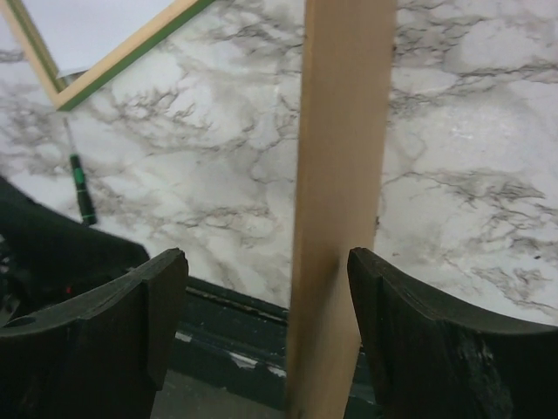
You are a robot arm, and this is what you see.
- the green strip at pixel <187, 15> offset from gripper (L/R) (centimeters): left by 9.8
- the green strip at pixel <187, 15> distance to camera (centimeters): 38.2
